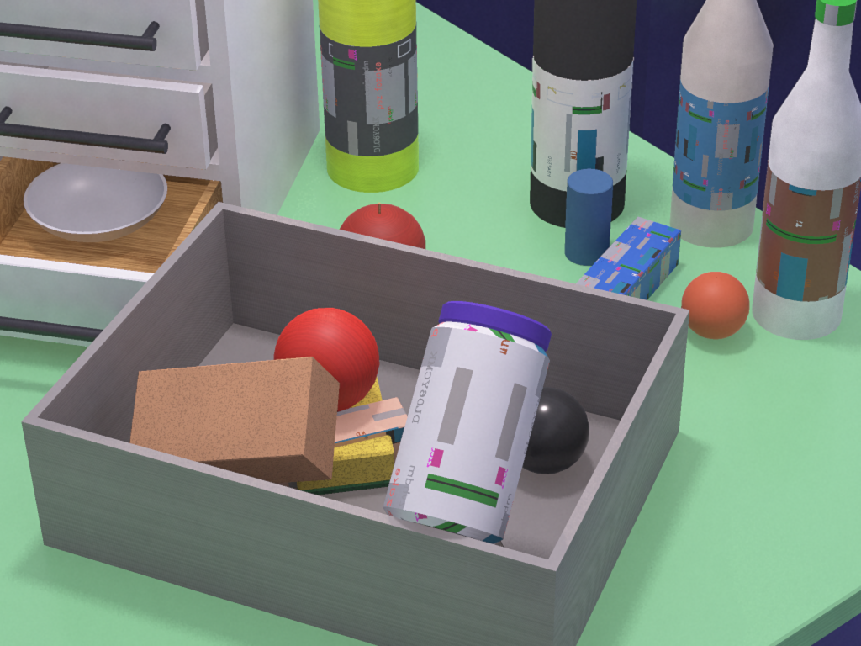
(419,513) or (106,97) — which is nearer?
(419,513)

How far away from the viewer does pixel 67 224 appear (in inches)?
68.18

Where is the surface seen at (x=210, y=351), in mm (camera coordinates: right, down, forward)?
(-184, 24, 1615)

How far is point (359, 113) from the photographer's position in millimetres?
1758

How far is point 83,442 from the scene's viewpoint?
1350 mm

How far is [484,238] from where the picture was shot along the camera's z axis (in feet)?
5.731

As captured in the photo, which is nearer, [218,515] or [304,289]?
[218,515]

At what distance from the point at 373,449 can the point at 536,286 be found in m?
0.179

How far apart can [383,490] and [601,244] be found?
35.3cm

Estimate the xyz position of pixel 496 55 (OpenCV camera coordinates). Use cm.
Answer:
(6.9, -27.8, 201.1)

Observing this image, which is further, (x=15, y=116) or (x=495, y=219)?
(x=495, y=219)

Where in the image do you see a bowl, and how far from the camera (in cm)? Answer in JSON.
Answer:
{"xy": [93, 201], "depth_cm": 176.0}

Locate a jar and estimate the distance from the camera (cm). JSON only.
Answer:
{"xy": [470, 421], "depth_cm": 127.0}

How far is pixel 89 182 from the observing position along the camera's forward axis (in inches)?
69.76

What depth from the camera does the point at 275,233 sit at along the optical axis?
5.143 feet

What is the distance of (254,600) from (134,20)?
0.492 metres

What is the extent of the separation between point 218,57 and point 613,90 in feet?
1.139

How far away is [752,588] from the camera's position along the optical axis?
139.2 centimetres

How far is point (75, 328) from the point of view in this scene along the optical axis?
1546 millimetres
